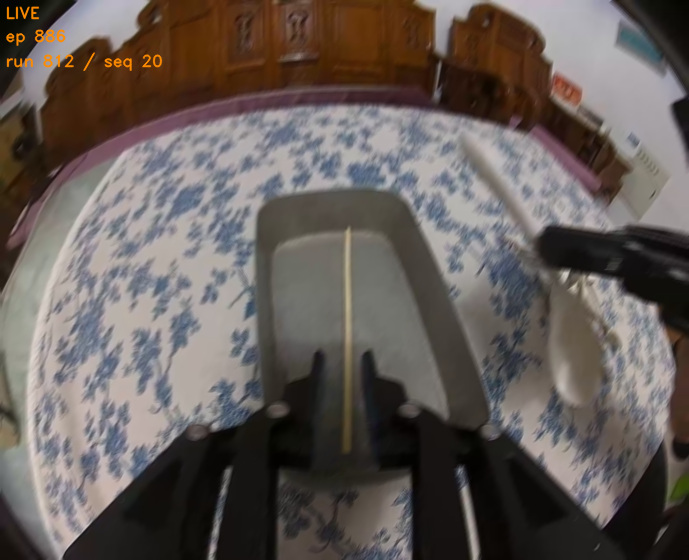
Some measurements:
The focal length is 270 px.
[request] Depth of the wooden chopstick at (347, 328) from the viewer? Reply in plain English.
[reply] 0.203 m or so.
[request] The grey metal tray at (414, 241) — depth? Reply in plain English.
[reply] Its depth is about 0.206 m.
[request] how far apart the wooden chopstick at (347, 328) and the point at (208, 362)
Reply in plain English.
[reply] It comes to 0.114 m.
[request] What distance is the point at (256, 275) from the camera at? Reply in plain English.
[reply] Looks like 0.169 m.
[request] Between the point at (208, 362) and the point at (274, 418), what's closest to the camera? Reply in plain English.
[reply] Going with the point at (274, 418).
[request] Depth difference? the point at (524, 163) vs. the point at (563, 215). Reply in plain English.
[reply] Something like 0.082 m.
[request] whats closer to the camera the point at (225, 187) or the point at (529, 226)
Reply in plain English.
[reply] I'd say the point at (529, 226).
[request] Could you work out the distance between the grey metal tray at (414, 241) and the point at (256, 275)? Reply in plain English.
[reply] Best guess: 0.124 m.
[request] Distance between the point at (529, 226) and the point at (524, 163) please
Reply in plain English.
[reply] Roughly 0.491 m in a straight line.
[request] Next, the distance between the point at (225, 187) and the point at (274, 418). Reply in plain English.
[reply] It's about 0.305 m.
